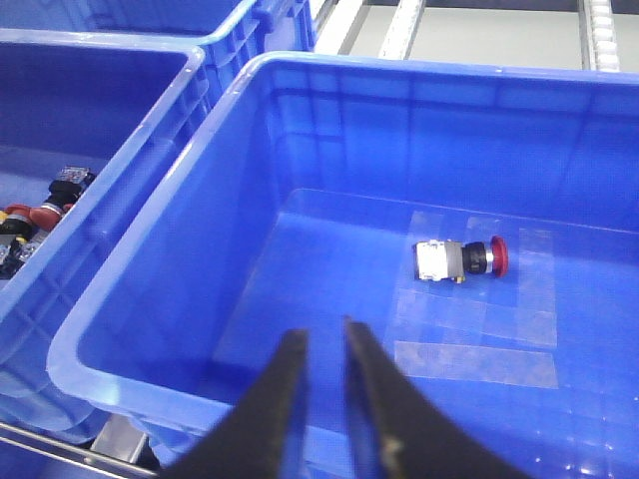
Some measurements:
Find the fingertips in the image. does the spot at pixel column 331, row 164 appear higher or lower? higher
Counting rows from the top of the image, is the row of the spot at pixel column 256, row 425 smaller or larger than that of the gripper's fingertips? larger
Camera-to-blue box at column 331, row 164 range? about 509 mm
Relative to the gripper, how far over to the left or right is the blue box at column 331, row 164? 10 mm to the right
